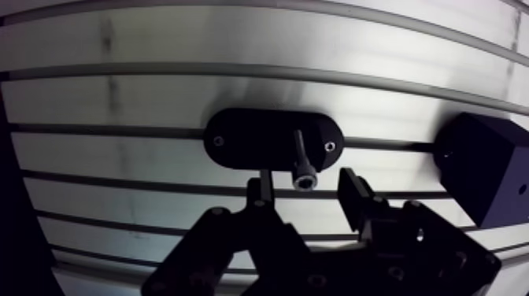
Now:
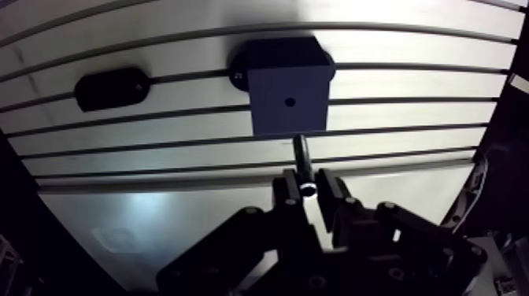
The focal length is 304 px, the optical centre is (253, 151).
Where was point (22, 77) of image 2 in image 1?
[94, 79]
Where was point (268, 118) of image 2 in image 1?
[499, 206]
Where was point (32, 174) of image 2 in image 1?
[50, 242]
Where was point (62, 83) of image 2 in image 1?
[176, 111]
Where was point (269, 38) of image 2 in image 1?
[478, 114]
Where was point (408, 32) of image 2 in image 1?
out of view
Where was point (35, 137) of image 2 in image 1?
[78, 189]
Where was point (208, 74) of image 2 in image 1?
[406, 146]
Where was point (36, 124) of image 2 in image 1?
[90, 170]
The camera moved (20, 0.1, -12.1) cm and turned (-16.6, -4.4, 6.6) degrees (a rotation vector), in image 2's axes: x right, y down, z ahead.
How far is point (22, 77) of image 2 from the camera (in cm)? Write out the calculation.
Match in image 1: (94, 79)
Lens distortion: too large to triangulate
Estimated depth ≈ 31.4 cm
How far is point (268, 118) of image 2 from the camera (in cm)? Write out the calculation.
Match in image 1: (499, 206)
Lens distortion: too large to triangulate
Estimated depth ≈ 28.9 cm
